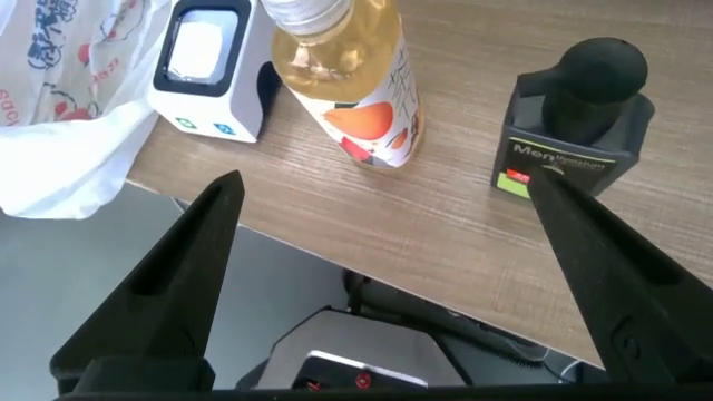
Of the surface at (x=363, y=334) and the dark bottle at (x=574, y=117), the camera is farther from the surface at (x=363, y=334).
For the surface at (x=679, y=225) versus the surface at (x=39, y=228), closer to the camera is the surface at (x=679, y=225).
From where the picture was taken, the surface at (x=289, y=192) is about 32.2 centimetres away.
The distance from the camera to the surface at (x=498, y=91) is 29.8 centimetres.
